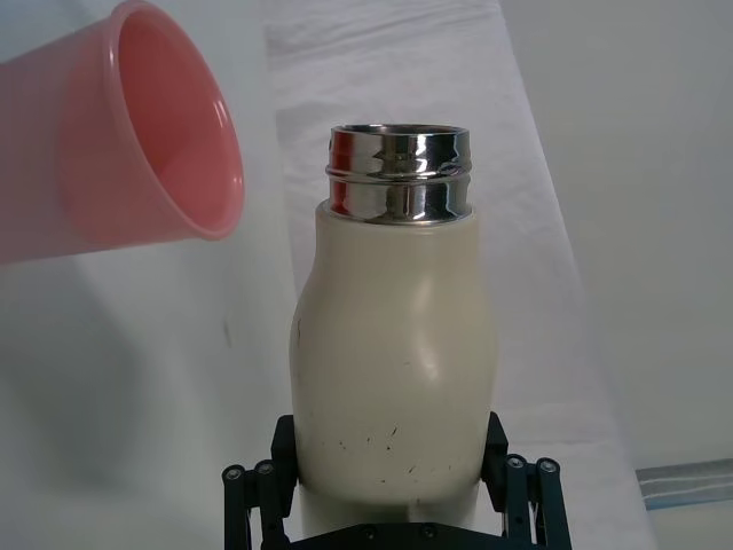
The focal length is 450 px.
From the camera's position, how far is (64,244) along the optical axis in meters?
0.132

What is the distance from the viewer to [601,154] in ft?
2.370

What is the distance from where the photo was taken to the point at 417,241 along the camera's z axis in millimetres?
114

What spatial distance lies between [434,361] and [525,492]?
5.8cm

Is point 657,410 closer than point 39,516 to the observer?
No

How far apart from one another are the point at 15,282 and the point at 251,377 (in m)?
0.194

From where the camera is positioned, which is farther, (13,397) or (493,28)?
(493,28)

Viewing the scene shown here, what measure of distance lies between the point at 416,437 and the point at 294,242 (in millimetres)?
457

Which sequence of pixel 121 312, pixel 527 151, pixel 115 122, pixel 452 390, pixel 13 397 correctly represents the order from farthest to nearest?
pixel 527 151, pixel 121 312, pixel 13 397, pixel 452 390, pixel 115 122

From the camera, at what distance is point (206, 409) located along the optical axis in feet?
0.870

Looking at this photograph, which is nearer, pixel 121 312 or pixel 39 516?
pixel 39 516

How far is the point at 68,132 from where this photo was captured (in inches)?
4.17

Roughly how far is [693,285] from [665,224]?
4.02 inches

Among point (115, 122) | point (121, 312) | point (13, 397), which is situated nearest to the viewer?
point (115, 122)

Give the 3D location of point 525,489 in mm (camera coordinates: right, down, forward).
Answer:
(49, 65, 141)

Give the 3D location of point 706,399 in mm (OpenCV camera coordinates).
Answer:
(485, 169, 645)

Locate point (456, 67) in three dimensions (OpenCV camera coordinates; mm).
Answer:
(112, -281, 585)

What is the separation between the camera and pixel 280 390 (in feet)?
1.267

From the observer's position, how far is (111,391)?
0.194m

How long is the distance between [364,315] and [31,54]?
107 millimetres

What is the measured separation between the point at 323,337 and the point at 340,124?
51.5 centimetres

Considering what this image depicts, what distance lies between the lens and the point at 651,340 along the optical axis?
2.204ft

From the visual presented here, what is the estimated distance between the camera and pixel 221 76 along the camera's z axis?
40.0cm
